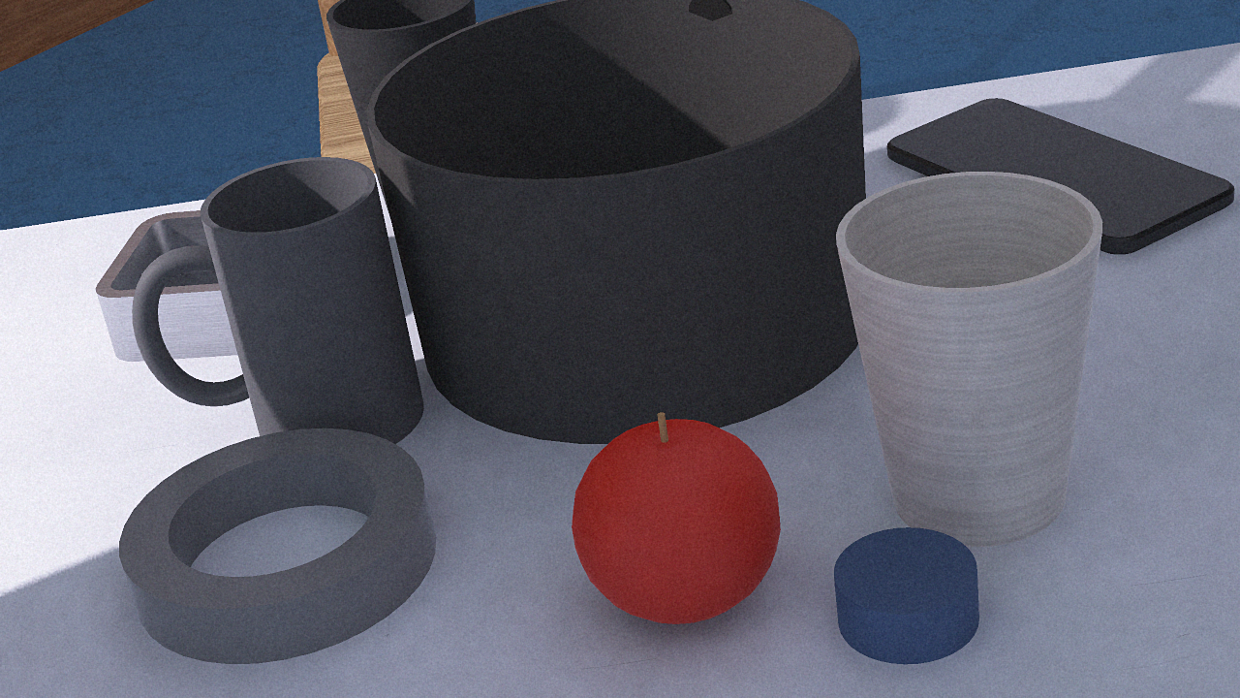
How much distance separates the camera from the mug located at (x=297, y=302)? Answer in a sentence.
Relative to the camera, the mug located at (x=297, y=302) sits at a depth of 28.0 in.

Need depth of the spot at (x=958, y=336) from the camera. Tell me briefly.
The depth of the spot at (x=958, y=336) is 23.5 in.

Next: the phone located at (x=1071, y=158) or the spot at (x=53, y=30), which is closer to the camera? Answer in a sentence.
Looking at the phone located at (x=1071, y=158) and the spot at (x=53, y=30), what sits nearer the lens is the phone located at (x=1071, y=158).

